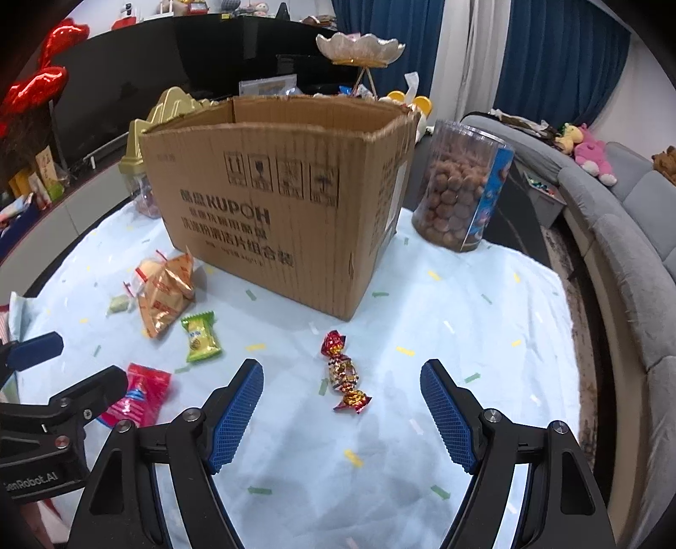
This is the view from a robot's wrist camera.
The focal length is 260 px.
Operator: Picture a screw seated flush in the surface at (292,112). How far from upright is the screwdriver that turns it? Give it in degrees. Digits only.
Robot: 87
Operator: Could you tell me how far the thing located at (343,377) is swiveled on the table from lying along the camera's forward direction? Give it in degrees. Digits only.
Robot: 22
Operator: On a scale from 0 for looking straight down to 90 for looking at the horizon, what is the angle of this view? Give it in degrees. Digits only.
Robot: 45
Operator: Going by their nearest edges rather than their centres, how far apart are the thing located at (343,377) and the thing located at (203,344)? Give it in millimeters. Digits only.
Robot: 80
